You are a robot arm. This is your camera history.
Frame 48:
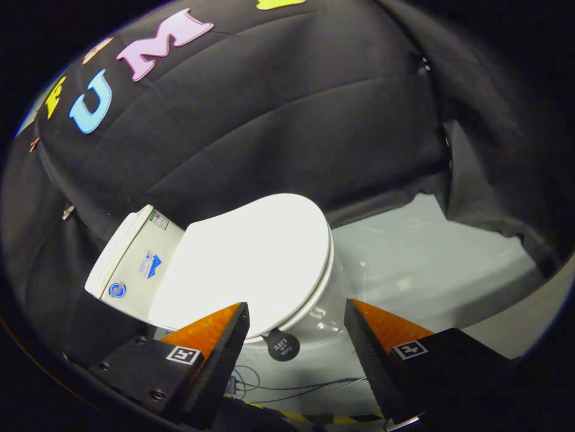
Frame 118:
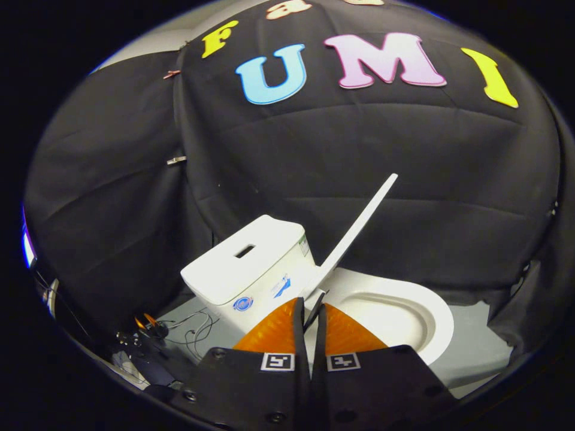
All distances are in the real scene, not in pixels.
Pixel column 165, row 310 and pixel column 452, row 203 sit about 1679 mm from each other.
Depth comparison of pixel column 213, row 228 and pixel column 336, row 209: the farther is pixel column 213, row 228.
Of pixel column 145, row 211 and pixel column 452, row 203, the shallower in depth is pixel column 452, row 203.
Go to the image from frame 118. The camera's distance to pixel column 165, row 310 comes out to 1005 mm.
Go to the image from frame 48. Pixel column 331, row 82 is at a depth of 431 mm.
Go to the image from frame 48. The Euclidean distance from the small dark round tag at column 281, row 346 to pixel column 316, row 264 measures 117 mm.
